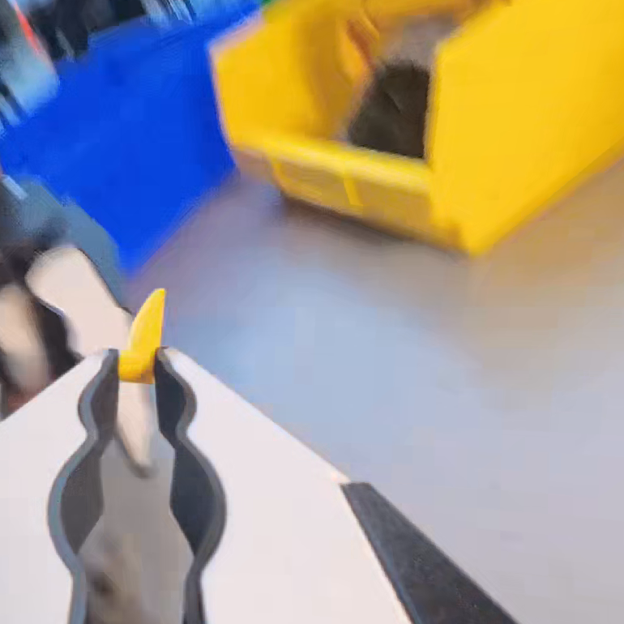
please estimate depth for the surface at column 617, row 305
Answer in m.
0.308 metres.
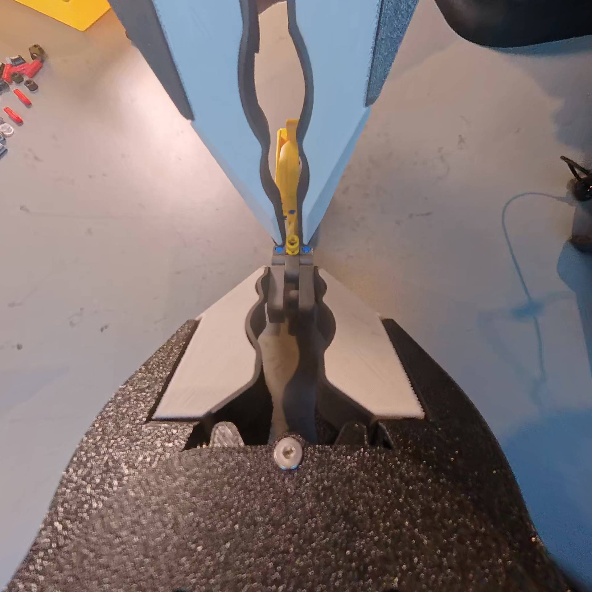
please estimate depth for the surface at column 304, row 303
Answer in m.
0.122 metres.
